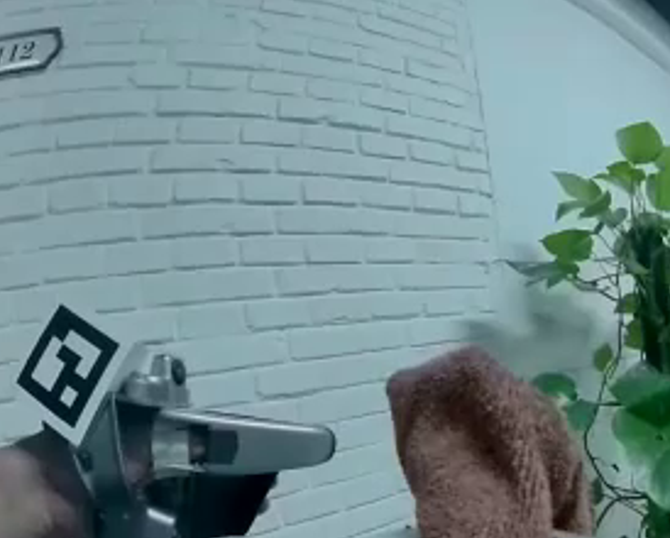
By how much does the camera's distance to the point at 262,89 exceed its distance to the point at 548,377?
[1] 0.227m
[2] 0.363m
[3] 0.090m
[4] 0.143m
1
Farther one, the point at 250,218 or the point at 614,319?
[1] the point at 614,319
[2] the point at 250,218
1
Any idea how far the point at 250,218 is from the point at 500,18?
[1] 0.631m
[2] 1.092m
2
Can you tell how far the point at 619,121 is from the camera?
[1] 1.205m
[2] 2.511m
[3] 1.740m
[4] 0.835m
1
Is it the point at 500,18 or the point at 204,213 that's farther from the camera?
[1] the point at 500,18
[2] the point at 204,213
1
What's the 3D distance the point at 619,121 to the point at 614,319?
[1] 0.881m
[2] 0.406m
1
